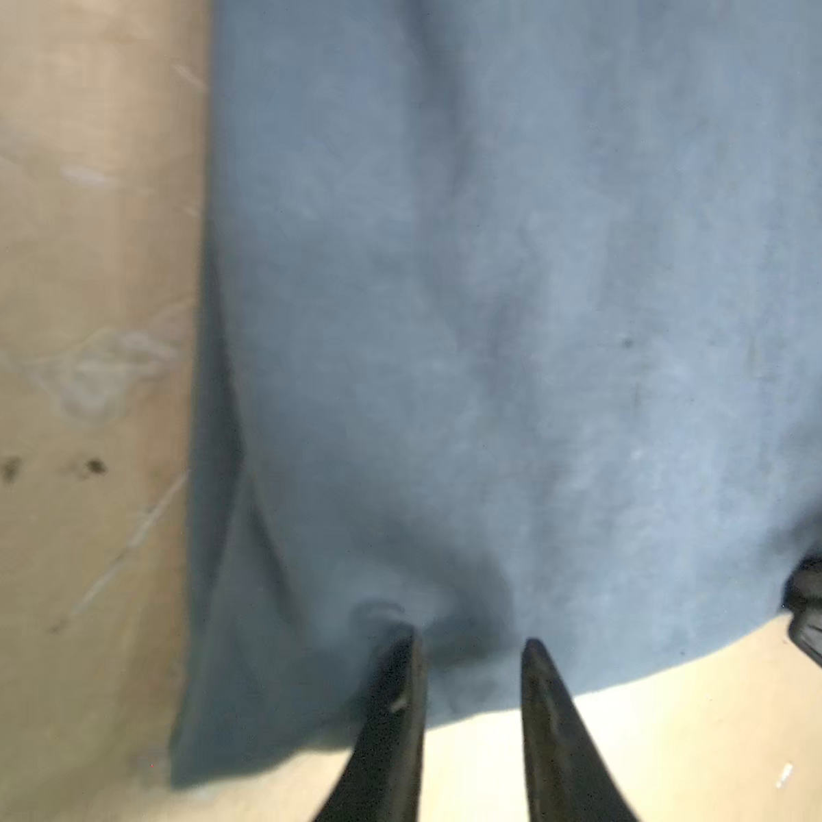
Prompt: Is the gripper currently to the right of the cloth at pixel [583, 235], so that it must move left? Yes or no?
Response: no

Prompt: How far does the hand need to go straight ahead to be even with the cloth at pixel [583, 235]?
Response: I'd say 0.036 meters.

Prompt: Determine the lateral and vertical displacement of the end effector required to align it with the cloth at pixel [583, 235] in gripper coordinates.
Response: Shift 0.024 meters right and 0.073 meters up.

